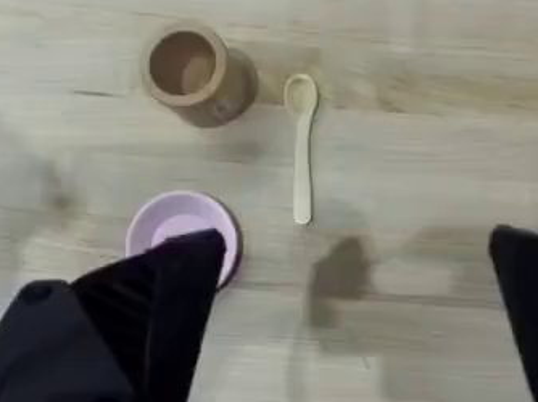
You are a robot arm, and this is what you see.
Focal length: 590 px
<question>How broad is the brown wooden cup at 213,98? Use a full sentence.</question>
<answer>The brown wooden cup at 213,98 measures 2.9 inches across.</answer>
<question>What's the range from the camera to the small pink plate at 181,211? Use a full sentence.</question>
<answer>The camera is separated from the small pink plate at 181,211 by 16.7 inches.</answer>
